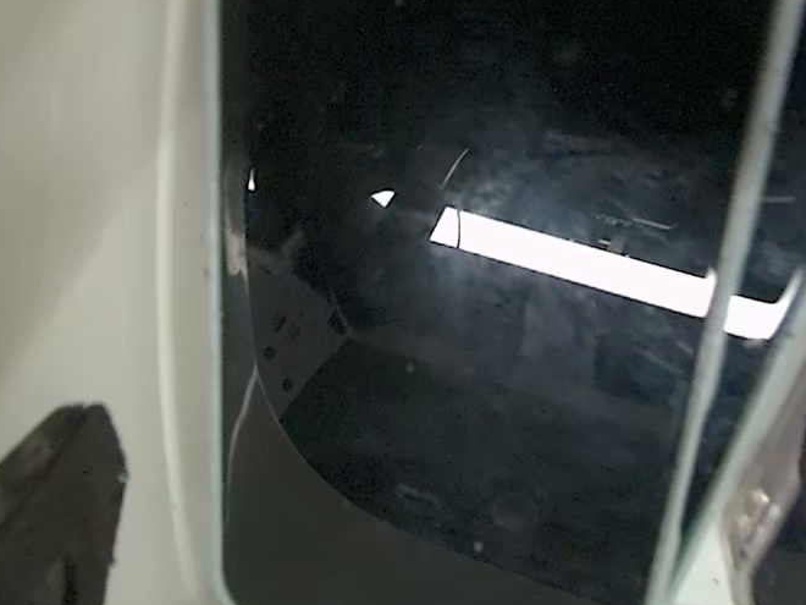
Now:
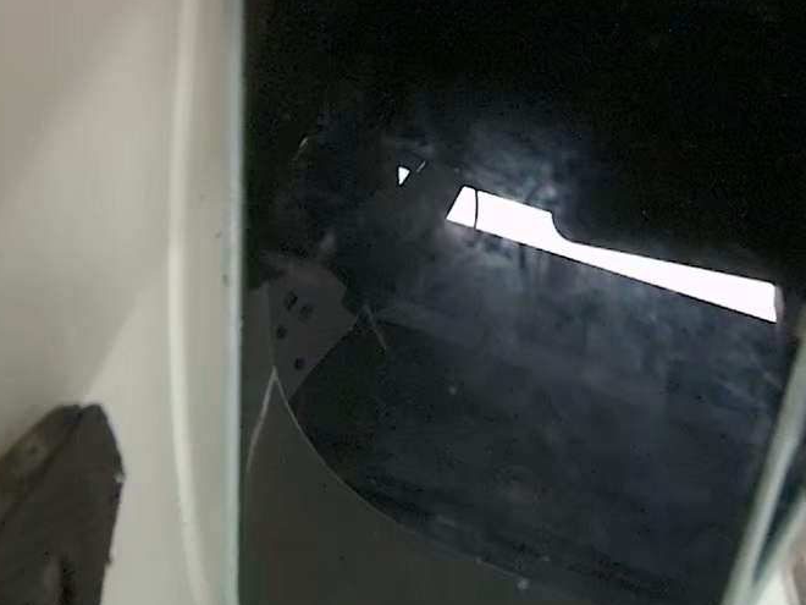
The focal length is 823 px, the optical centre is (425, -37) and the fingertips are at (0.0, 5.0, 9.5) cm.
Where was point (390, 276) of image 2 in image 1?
[352, 266]
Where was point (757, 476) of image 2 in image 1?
[677, 436]
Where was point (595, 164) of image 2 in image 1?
[524, 161]
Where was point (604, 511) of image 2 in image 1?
[546, 475]
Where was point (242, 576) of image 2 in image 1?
[226, 555]
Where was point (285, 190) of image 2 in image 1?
[257, 192]
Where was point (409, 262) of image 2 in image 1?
[367, 249]
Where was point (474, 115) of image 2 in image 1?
[420, 118]
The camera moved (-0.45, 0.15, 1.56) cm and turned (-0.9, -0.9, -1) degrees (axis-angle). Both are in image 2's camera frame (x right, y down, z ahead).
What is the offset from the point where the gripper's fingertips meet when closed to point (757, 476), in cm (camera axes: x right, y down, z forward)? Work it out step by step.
In image 1: (677, 436)
Lens distortion: small
Without the rotation = (677, 436) rotated by (0.9, 0.9, 1) degrees = (681, 426)
Disparity in x = 681 - 757 = -76 px
Pixels from centre = 681 - 425 = 256 px
Depth = (focal length · move right - pixels from centre · move ahead) / disparity = (823 · (-0.45) - 256 · 1.56) / (-76) = (-370.35 - 399.36) / (-76) = -769.71 / (-76) = 10.1 cm
Right of the camera ≈ 4.1 cm
Down from the camera ≈ 5.9 cm
From the fingertips = (right, down, depth) - fingertips = (4.1, 5.9, 10.1) - (0.0, 5.0, 9.5) = (4.1, 0.9, 0.6) cm
Between the fingers? maybe
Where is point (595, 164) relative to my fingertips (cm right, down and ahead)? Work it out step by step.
In image 1: (524, 161)
Lens distortion: small
Without the rotation = (524, 161) rotated by (0.9, 0.9, 1) degrees = (533, 150)
Disparity in x = 533 - 595 = -62 px
Pixels from centre = 533 - 425 = 108 px
Depth = (focal length · move right - pixels from centre · move ahead) / disparity = (823 · (-0.45) - 108 · 1.56) / (-62) = (-370.35 - 168.48) / (-62) = -538.83 / (-62) = 8.7 cm
Right of the camera = (x - centre x) · depth / focal length = (595 - 425) · 8.7 / 823 = 1.8 cm
Down from the camera = (y - centre y) · depth / focal length = (164 - (-37)) · 8.7 / 823 = 2.1 cm
From the fingertips = (right, down, depth) - fingertips = (1.8, 2.1, 8.7) - (0.0, 5.0, 9.5) = (1.8, -2.9, -0.8) cm
Between the fingers? no
